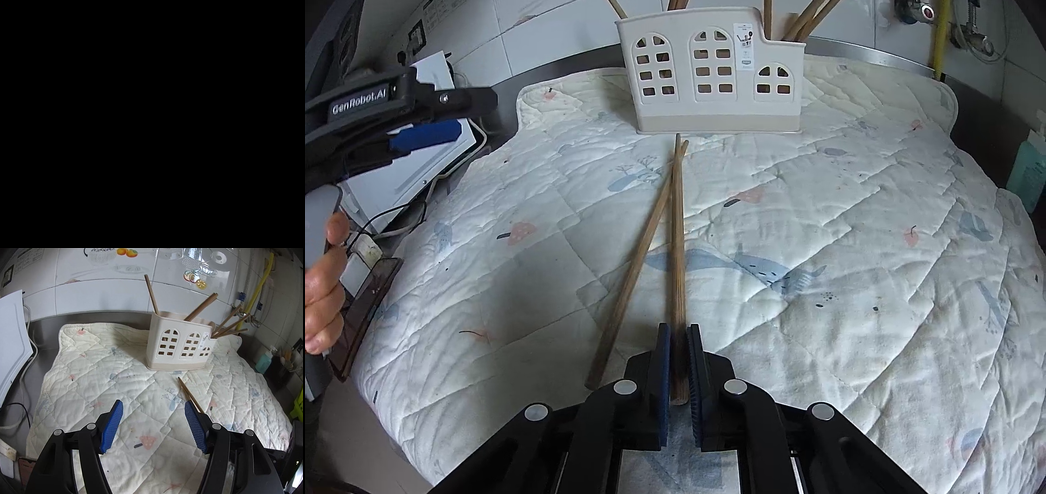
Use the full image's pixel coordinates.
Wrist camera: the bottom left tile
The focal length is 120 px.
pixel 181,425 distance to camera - 0.209 m
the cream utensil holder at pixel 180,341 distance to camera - 0.279 m
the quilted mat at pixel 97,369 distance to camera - 0.289 m
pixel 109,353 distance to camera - 0.351 m
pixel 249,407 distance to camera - 0.258 m
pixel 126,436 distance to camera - 0.179 m
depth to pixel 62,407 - 0.189 m
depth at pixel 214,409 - 0.245 m
